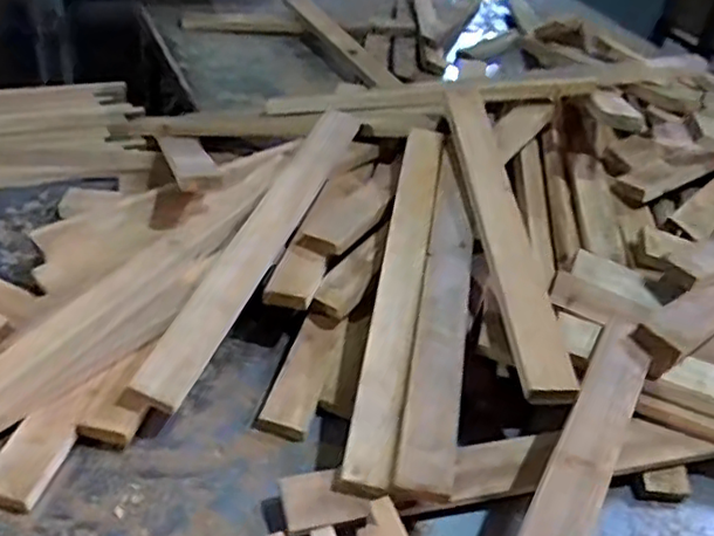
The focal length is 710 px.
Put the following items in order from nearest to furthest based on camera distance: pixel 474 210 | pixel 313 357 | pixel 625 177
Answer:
1. pixel 313 357
2. pixel 474 210
3. pixel 625 177

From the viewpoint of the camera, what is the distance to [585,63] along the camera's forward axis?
128.4 centimetres

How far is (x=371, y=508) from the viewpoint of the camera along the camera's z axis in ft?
2.016

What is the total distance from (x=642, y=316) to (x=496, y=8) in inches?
61.83

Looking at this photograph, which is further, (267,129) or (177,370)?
(267,129)

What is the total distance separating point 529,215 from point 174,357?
0.478 metres

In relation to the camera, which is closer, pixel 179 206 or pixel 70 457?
pixel 70 457

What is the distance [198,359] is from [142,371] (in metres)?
0.056

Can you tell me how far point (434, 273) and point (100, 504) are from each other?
0.423 metres

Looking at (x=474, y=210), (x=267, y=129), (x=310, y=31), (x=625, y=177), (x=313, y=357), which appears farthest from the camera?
(x=310, y=31)

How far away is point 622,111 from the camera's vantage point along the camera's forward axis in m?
1.006

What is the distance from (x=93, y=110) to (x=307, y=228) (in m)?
0.821

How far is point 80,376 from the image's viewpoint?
71.6 cm

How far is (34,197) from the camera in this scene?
40.17 inches

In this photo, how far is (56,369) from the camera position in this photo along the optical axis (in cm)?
70.8

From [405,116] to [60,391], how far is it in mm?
655

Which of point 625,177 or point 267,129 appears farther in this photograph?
point 267,129

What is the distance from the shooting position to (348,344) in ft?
2.638

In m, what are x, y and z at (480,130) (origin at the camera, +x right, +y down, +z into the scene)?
(0.178, -0.199, 1.024)

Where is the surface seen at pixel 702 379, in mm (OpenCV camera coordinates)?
(360, 116, 738)

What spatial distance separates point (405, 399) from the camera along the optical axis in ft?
2.280

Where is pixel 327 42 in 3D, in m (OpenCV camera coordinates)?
(-0.068, -0.514, 1.617)

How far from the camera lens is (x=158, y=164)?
1.121 m
